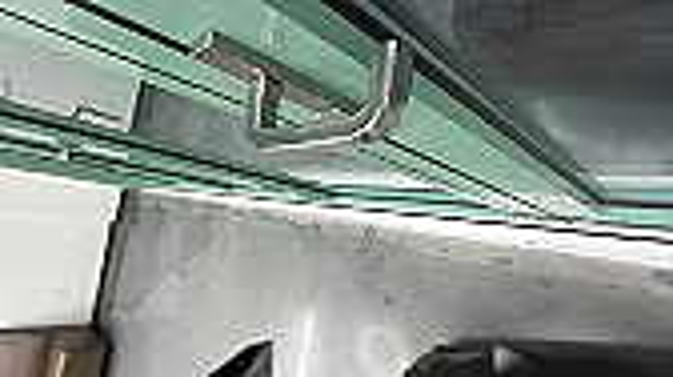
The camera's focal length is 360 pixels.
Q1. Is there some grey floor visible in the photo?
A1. Yes, a grey floor can be seen.

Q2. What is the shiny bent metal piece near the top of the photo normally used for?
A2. It looks like a handle, which is normally gripped to pull something open or closed.

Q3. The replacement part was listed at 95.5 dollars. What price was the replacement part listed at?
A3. 95.5 dollars

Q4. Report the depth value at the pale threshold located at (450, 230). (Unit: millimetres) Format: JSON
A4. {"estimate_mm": 1289}

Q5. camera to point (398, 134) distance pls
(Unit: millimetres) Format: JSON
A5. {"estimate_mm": 400}

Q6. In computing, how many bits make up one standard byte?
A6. One standard byte is made up of eight bits.

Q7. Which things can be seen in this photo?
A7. In view are a bent metal handle, green-tinted panels with dark edges, a pale strip, a grey floor, a brown block-like object and black shapes at the bottom edge.

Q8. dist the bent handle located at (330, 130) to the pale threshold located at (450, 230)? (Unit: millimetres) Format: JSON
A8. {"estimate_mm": 1173}

